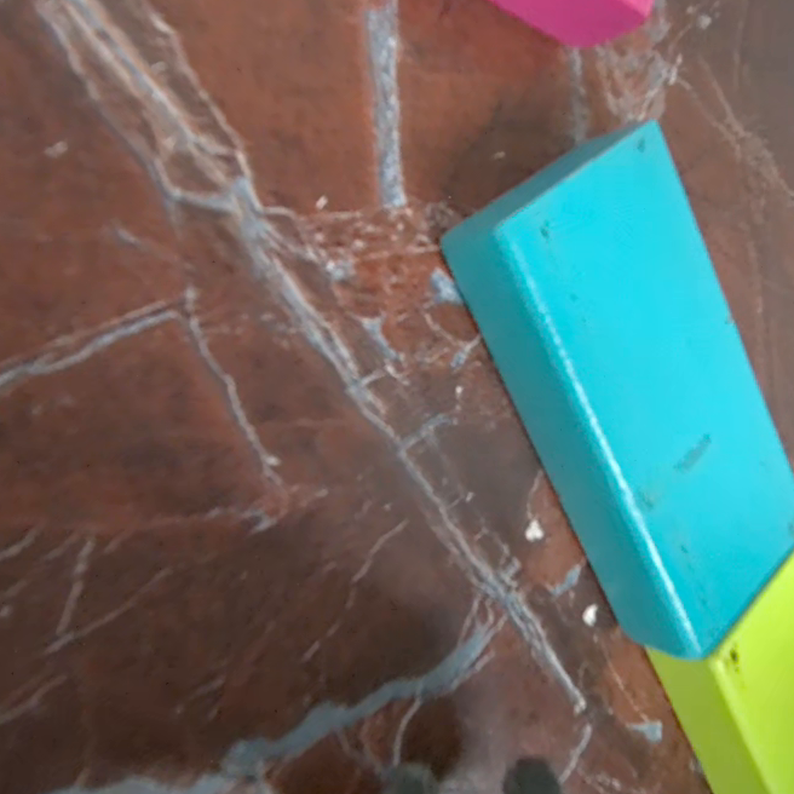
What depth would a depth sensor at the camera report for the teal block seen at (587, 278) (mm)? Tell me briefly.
The depth of the teal block seen at (587, 278) is 97 millimetres.

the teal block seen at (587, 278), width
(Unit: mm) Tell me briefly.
The real width of the teal block seen at (587, 278) is roughly 31 millimetres.

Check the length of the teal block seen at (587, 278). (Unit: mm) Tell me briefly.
Measured end to end, the teal block seen at (587, 278) is approximately 62 millimetres.

